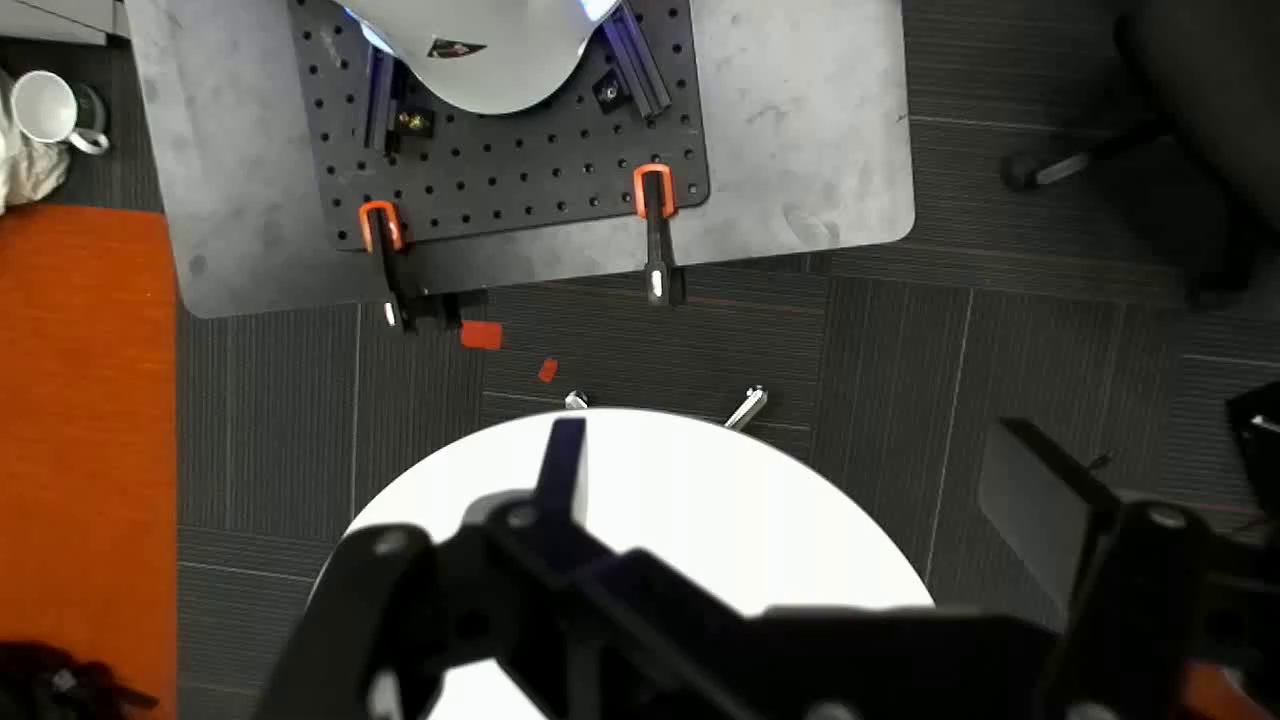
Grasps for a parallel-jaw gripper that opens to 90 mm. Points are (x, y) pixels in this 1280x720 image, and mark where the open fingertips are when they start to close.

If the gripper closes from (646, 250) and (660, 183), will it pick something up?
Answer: No

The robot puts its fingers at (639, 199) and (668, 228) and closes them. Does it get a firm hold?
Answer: No

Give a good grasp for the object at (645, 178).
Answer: [[637, 235], [678, 234]]

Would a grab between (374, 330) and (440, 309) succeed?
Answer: No

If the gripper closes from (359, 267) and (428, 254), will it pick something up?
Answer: Yes

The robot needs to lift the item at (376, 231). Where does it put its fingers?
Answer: [[367, 265], [416, 261]]

